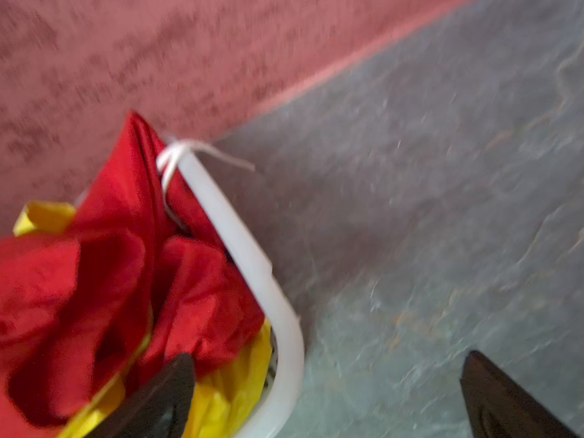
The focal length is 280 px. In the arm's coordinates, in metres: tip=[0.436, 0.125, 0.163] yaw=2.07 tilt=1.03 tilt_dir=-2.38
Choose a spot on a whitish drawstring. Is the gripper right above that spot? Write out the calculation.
Whitish drawstring: at (173, 154)
Going straight down, the gripper lands at: (395, 371)
Offset right in the image ~ -0.141 m
Offset up in the image ~ 0.150 m
Image right, in the arm's axes = (cos(yaw), sin(yaw)) = (cos(2.07), sin(2.07)) = (-0.479, 0.878)
Image up, in the arm's axes = (-sin(yaw), cos(yaw)) = (-0.878, -0.479)
Move = offset right * image right + offset up * image up = -0.141 * (-0.479, 0.878) + 0.150 * (-0.878, -0.479) = (-0.064, -0.196) m
Goal = tip + move = (0.436, 0.125) + (-0.064, -0.196) = (0.372, -0.071) m
Length of the move = sqrt((-0.064)**2 + (-0.196)**2) = 0.206 m
Lined up (within 0.02 m)? 0.206 >= 0.02, so no
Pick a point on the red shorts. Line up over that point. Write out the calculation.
Red shorts: at (42, 302)
Going straight down, the gripper lands at: (395, 371)
Offset right in the image ~ -0.151 m
Offset up in the image ~ 0.030 m
Image right, in the arm's axes = (cos(yaw), sin(yaw)) = (cos(2.07), sin(2.07)) = (-0.479, 0.878)
Image up, in the arm's axes = (-sin(yaw), cos(yaw)) = (-0.878, -0.479)
Move = offset right * image right + offset up * image up = -0.151 * (-0.479, 0.878) + 0.030 * (-0.878, -0.479) = (0.046, -0.147) m
Goal = tip + move = (0.436, 0.125) + (0.046, -0.147) = (0.482, -0.022) m
Length of the move = sqrt(0.046**2 + (-0.147)**2) = 0.154 m
Lined up before moving (within 0.02 m)? 0.154 >= 0.02, so no
